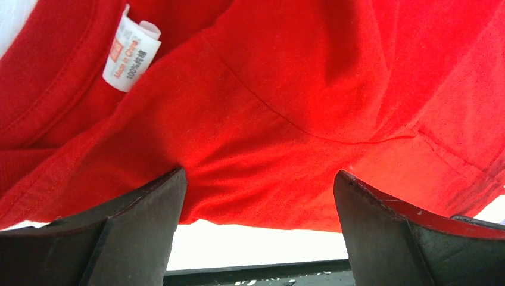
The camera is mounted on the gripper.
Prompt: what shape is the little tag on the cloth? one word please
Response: rectangular

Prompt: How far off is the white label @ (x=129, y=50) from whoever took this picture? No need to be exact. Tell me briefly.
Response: Roughly 11 cm from the viewpoint.

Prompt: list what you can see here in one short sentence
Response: a red piece of fabric with a small tag, a white surface under it, and two dark gripper fingers.

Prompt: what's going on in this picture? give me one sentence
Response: a gripper with two dark fingers is positioned over a rumpled red cloth item lying on a white surface.

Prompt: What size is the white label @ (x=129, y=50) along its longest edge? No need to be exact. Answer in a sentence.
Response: It's about 3 cm long.

